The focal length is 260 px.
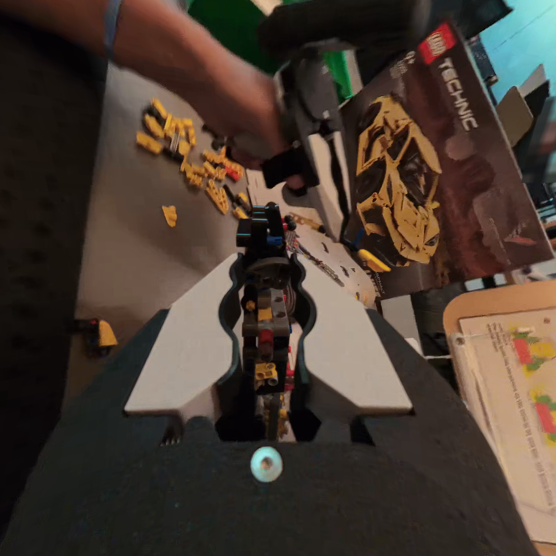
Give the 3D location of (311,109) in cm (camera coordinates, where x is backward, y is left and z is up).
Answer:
(-22.1, -2.7, 13.8)

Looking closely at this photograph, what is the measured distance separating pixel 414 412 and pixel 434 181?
0.460m

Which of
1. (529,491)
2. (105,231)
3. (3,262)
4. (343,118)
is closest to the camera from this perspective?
(3,262)

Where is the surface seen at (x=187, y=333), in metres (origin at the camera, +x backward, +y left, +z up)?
(-0.083, 0.029, -0.018)

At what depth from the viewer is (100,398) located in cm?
6.3

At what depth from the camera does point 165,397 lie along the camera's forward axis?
0.210ft

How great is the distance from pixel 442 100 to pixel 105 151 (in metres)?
0.472

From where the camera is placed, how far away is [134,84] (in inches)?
12.59

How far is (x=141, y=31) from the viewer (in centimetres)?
22.2

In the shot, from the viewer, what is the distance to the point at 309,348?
79 mm

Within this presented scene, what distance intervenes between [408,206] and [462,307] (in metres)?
0.189

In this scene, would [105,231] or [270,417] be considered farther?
[105,231]

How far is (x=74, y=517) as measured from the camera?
41 millimetres

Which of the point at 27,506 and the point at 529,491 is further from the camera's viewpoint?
the point at 529,491

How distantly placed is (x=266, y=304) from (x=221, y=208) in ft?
0.766

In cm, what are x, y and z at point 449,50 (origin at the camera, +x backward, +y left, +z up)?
(-40.3, -25.2, 33.4)

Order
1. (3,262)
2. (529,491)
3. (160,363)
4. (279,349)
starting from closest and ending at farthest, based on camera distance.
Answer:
(160,363) < (279,349) < (3,262) < (529,491)

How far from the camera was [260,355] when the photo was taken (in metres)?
0.139

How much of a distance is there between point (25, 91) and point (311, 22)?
24.1 cm

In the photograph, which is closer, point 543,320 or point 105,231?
point 105,231

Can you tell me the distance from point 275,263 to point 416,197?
15.98 inches

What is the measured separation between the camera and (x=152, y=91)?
0.334 meters

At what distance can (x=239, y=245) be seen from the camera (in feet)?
0.456
